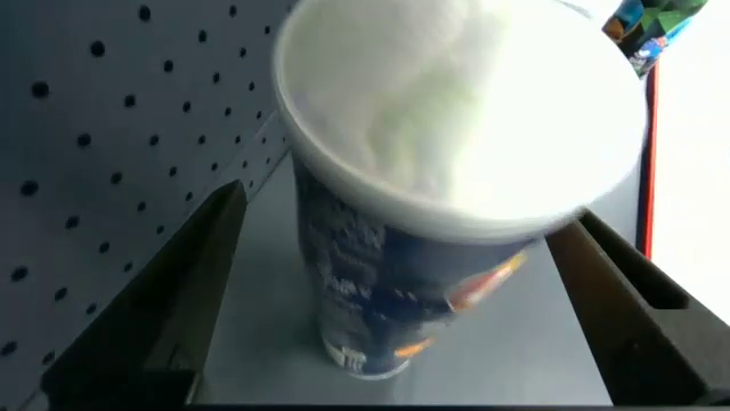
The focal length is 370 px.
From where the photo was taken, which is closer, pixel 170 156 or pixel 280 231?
pixel 170 156

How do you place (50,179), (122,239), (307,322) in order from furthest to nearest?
(307,322)
(122,239)
(50,179)

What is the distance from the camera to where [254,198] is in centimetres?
30.9

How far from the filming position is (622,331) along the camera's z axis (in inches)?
3.37

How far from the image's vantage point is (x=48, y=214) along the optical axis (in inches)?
6.05

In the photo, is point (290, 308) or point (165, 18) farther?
point (290, 308)

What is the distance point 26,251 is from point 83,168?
3.9cm

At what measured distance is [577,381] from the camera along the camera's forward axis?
0.237 m

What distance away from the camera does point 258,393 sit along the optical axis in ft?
0.757

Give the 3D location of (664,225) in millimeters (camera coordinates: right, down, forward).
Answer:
(257, 10, 317)

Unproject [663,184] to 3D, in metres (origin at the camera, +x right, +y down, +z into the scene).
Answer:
(0.274, -0.027, 0.340)

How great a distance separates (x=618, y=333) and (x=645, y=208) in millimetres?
287

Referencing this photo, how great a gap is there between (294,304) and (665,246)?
0.994 ft

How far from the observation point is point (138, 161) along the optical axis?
185mm

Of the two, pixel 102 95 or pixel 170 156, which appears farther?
pixel 170 156

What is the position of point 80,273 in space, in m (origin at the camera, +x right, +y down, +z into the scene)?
(-0.136, 0.029, 0.180)

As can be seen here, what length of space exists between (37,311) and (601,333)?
0.218 m

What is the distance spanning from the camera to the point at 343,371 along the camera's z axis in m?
0.238

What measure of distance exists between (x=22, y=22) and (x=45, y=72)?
17 mm

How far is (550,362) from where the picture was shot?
24.4cm

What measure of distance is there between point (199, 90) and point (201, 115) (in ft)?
0.050

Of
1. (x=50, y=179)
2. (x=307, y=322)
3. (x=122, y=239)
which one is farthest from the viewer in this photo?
(x=307, y=322)

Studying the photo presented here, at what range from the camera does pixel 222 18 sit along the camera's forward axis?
19.9 centimetres
